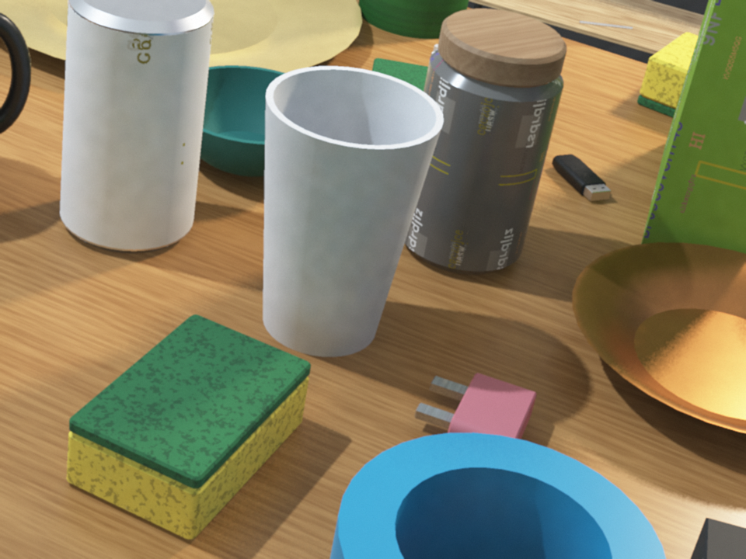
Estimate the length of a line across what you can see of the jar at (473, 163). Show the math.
True size ≈ 13.1 cm
Edge pixels: (447, 270), (511, 12)
Apparent size = sqrt((511 - 447)^2 + (270 - 12)^2) = 266 px
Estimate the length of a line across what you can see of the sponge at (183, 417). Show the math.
True size ≈ 6.4 cm
Edge pixels: (129, 368), (249, 478)
Apparent size = sqrt((249 - 129)^2 + (478 - 368)^2) = 163 px
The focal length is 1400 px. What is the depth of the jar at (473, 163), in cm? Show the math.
Distance from the camera = focal length * true size / apparent size = 1400 * 13.1 / 266 = 68.9 cm
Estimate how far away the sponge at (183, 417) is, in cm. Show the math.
Distance from the camera = focal length * true size / apparent size = 1400 * 6.4 / 163 = 55.0 cm
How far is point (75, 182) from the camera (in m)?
0.665
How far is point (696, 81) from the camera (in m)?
0.698
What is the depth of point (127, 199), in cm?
66.0
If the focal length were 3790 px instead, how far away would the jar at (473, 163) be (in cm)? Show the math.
Distance from the camera = focal length * true size / apparent size = 3790 * 13.1 / 266 = 186.7 cm
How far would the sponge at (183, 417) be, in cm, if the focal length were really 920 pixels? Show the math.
Distance from the camera = focal length * true size / apparent size = 920 * 6.4 / 163 = 36.1 cm
